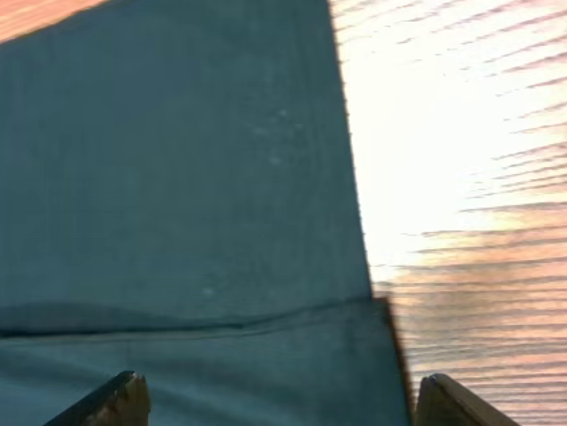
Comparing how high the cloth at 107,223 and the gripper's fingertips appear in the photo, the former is higher.
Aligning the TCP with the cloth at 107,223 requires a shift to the left.
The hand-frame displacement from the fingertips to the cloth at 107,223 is 11.8 cm to the left, 4.3 cm down and 19.7 cm forward.
